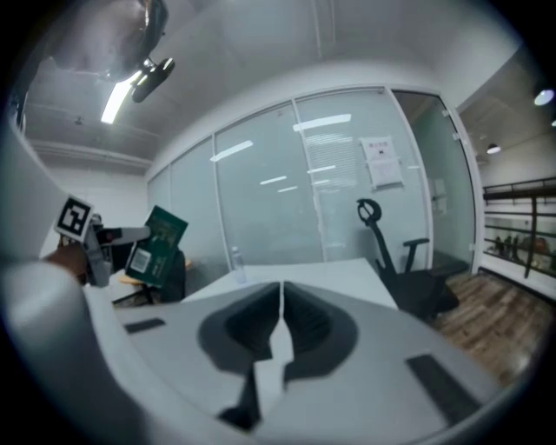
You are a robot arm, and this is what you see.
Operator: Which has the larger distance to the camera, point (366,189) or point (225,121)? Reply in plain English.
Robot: In this photo, of point (366,189) and point (225,121), the more distant one is point (225,121).
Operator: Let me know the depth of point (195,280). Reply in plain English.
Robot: In this image, the depth of point (195,280) is roughly 170.8 cm.
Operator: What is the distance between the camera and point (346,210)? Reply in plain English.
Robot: Measured from the camera, point (346,210) is 107.6 cm away.
